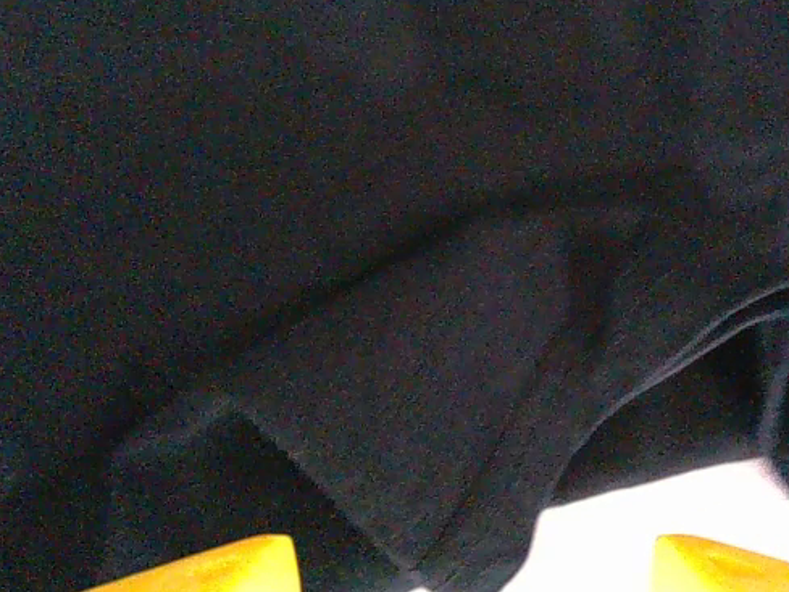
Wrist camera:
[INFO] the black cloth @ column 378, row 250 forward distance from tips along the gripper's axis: 5.8 centimetres.
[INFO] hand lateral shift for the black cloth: Left by 1.9 centimetres.
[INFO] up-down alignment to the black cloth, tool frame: Up by 2.9 centimetres.
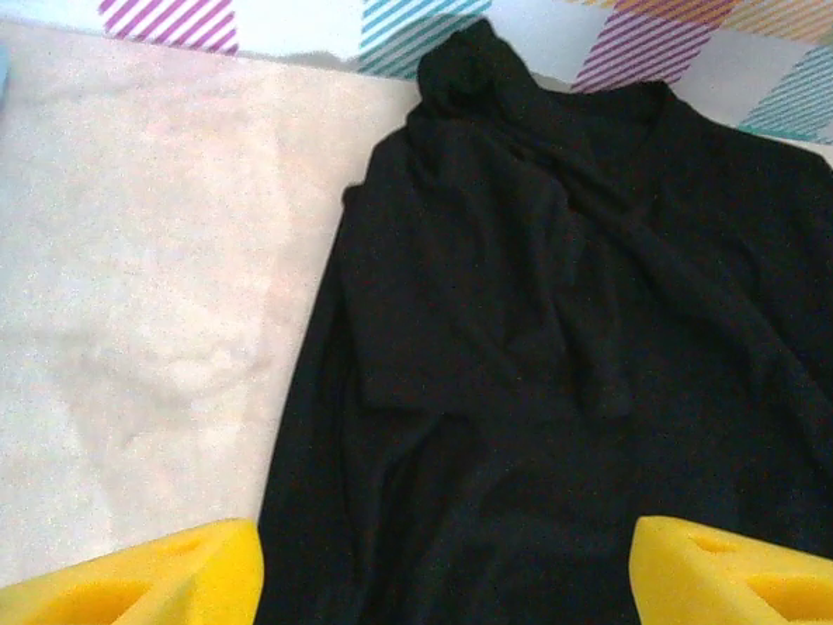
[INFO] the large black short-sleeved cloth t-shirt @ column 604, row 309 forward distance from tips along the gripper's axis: 26.3 centimetres.
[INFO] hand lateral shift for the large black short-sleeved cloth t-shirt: Right by 10.6 centimetres.
